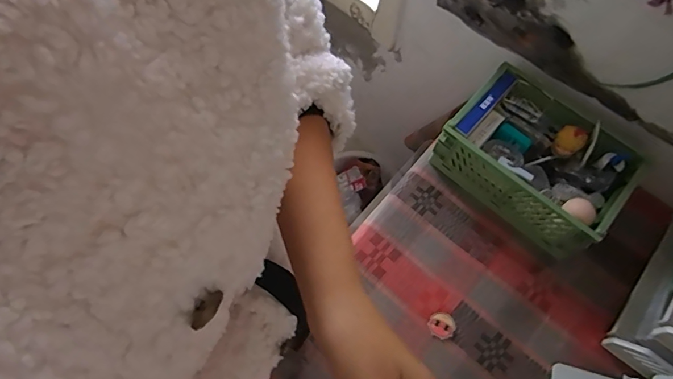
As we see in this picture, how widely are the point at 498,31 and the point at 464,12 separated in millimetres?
62

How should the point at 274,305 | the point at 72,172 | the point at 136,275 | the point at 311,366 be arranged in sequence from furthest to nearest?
the point at 311,366 → the point at 274,305 → the point at 136,275 → the point at 72,172

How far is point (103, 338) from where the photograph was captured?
0.170m

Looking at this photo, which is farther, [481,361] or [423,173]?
[423,173]

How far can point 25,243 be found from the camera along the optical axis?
143 millimetres

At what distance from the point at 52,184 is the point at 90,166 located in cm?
1.3

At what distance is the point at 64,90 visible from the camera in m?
0.136

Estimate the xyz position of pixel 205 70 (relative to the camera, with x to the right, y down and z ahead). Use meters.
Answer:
(-0.053, -0.048, 0.178)

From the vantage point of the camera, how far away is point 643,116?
0.635 meters

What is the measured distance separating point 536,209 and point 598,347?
20.6 centimetres

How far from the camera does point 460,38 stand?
0.757m

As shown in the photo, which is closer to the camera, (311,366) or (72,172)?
(72,172)

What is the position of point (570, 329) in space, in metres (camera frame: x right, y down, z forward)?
(0.327, 0.196, 0.626)

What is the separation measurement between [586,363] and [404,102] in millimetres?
588

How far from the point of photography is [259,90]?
0.644ft

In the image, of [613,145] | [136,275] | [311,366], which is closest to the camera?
[136,275]

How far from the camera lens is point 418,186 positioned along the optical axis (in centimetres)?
71.0

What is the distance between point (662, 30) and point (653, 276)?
32.7 cm

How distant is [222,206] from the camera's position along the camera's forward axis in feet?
0.630

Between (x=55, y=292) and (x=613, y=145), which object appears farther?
(x=613, y=145)

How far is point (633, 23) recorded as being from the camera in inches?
21.99

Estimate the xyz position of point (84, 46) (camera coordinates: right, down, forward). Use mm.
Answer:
(-78, -44, 136)

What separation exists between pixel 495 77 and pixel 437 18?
0.487 feet
